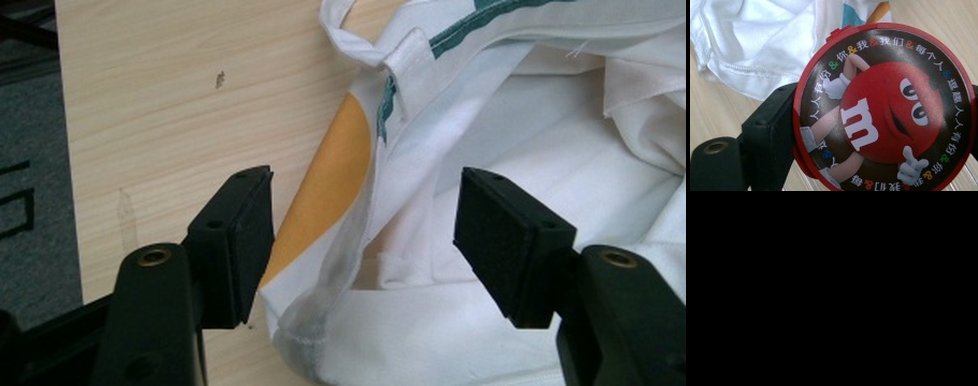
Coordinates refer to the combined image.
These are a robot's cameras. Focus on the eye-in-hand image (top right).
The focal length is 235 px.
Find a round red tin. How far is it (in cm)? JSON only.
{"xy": [881, 115], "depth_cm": 8.0}
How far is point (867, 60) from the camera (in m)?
0.08
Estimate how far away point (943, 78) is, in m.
0.08
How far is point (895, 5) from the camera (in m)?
0.32
